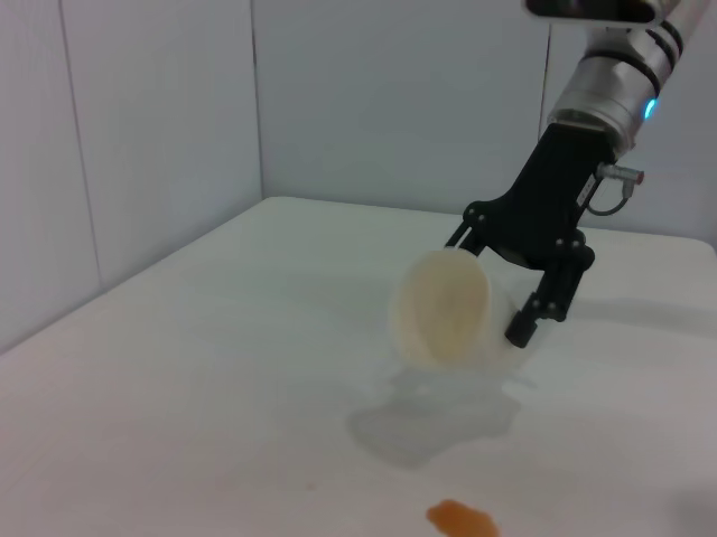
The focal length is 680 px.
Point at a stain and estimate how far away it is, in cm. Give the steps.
Location: (462, 518)
Opposite edges: (427, 518), (491, 518)
Size in pixels = 491 − 427 = 64 px
Real size ≈ 3.6 cm
Distance from the camera = focal length × real size ÷ size in pixels = 680 × 3.6 ÷ 64 = 38.2 cm
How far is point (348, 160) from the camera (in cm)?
92.1
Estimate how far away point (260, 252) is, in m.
0.770
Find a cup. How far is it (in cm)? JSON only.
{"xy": [443, 308], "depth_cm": 43.0}
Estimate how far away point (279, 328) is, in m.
0.601
